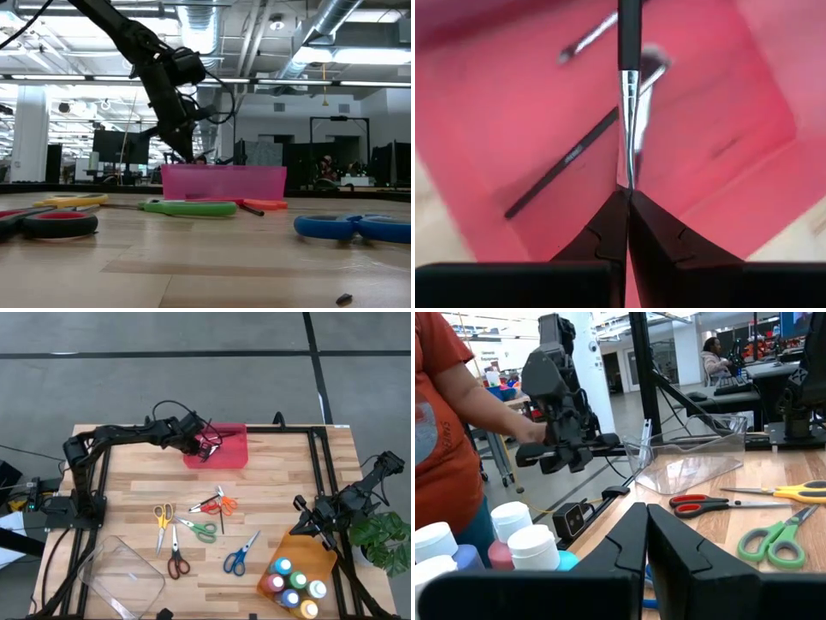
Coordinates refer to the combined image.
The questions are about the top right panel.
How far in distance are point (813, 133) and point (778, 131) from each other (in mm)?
30

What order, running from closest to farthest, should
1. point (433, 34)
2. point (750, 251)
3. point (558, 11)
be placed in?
point (433, 34)
point (558, 11)
point (750, 251)

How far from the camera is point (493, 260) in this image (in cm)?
16.4

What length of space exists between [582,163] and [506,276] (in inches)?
6.07

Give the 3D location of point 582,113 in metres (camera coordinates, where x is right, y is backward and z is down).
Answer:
(-0.026, -0.191, -0.027)

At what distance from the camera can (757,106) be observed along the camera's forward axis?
23.5 cm

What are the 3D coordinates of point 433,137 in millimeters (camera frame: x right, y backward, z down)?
(-111, -162, -10)

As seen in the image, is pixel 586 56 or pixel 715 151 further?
pixel 715 151

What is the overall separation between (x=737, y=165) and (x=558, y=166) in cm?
13.6

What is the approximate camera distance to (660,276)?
2.66 inches

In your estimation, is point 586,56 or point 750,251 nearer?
point 586,56

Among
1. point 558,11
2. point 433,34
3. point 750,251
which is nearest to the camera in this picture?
point 433,34

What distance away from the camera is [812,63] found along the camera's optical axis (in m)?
0.221

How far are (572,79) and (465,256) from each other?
12.9 centimetres

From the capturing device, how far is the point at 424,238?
0.509 ft

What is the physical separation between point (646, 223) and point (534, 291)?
0.157ft

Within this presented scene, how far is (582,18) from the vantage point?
7.81 inches

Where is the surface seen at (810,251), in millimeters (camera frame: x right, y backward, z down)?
(151, -234, 78)

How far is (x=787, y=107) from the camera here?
0.243 meters

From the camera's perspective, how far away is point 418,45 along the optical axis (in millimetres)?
161

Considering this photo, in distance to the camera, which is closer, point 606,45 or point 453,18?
point 453,18

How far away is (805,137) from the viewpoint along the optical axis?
24.4 centimetres

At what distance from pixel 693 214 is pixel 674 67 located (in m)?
0.109
